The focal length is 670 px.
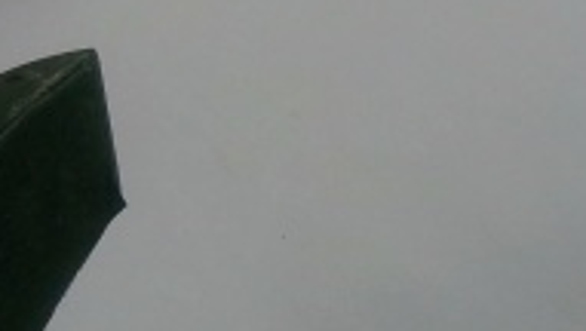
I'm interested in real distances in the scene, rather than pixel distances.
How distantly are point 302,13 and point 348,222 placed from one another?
133 mm

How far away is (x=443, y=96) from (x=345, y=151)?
0.05 meters

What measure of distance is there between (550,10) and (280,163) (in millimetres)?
147

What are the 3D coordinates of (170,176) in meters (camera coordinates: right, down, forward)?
(-0.041, 0.003, 0.241)

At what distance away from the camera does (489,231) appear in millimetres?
201

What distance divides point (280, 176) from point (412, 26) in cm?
10.4

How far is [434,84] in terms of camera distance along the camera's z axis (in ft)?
0.85

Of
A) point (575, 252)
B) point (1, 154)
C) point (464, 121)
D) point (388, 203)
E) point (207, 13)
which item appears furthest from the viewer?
point (207, 13)

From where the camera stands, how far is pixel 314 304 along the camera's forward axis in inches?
7.59

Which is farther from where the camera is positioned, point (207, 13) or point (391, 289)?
point (207, 13)

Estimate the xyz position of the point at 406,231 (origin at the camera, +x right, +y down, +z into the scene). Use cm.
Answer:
(3.5, 2.0, 20.7)

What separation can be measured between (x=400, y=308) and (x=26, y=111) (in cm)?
13.3

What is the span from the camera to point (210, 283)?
0.20 metres

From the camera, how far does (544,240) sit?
0.20 metres

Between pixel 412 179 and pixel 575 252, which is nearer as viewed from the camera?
pixel 575 252

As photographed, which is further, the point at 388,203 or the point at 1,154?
the point at 388,203

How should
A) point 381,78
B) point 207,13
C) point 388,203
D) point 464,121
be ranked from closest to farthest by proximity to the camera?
point 388,203 < point 464,121 < point 381,78 < point 207,13

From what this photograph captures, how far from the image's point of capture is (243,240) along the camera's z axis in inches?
8.45

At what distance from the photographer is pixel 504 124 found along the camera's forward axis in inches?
9.28

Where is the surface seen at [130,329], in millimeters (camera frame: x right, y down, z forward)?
(-44, 45, 197)

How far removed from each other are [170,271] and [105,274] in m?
0.02

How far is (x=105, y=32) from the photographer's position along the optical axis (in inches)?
12.56

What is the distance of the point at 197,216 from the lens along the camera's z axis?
225mm
